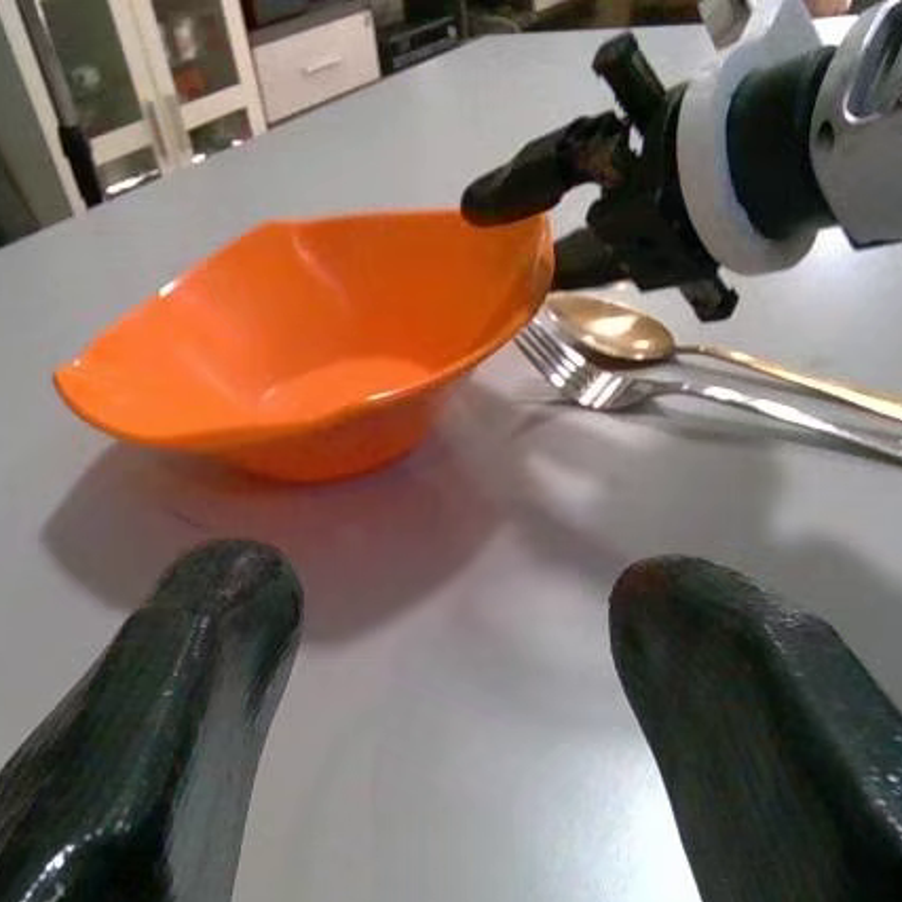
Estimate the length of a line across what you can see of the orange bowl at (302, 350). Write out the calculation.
Real span ~ 16.9 cm
Edge pixels: (55, 374), (515, 331)
Span in the image = sqrt((515 - 55)**2 + (374 - 331)**2) = 462 px
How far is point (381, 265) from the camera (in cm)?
38.2
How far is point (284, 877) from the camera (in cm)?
19.2
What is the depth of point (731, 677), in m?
0.074
